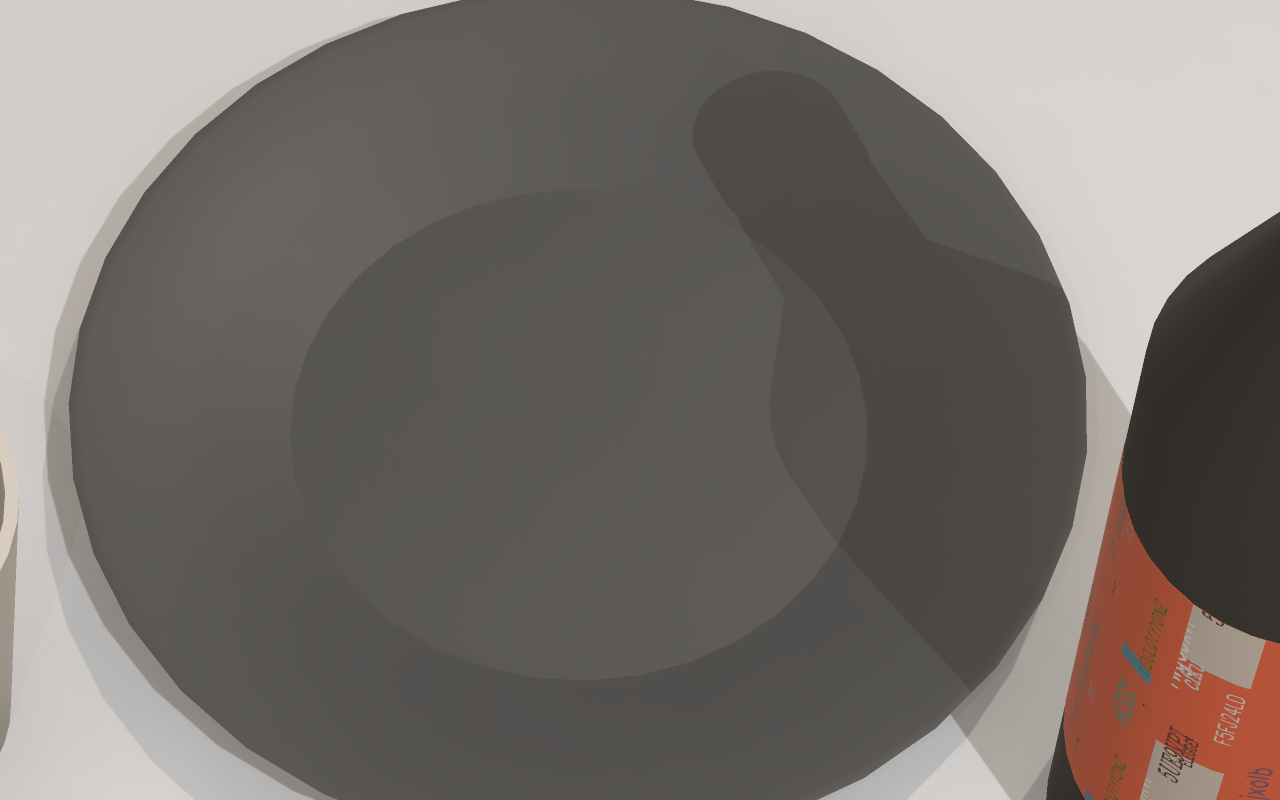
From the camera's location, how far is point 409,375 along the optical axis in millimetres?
970

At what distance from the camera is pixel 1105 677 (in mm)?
828

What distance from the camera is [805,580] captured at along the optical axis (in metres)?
0.941

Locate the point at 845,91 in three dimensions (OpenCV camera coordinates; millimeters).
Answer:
(53, -79, 1001)

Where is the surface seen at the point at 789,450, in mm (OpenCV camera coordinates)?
(37, 12, 960)

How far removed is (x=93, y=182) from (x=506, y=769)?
0.676 ft

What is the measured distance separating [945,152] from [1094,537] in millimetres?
108

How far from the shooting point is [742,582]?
940mm

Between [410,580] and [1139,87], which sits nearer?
[410,580]

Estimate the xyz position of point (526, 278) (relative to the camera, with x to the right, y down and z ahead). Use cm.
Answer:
(-2.9, -3.1, 98.6)

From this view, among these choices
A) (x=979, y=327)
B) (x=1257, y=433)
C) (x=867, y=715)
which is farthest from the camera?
(x=979, y=327)

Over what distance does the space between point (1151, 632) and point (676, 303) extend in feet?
0.732

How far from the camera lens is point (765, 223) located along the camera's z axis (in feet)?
3.261

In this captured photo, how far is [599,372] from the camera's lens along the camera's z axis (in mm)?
971

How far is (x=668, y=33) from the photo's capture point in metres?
1.010

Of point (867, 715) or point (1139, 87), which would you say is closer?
point (867, 715)

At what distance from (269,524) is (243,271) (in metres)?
0.071

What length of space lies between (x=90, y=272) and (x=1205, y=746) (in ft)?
1.081

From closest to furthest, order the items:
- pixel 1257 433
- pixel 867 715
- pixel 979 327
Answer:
pixel 1257 433 → pixel 867 715 → pixel 979 327

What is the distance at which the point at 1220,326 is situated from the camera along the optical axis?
28.86 inches

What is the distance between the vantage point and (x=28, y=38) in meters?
1.029

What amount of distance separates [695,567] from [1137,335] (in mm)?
132

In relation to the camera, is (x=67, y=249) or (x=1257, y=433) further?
(x=67, y=249)
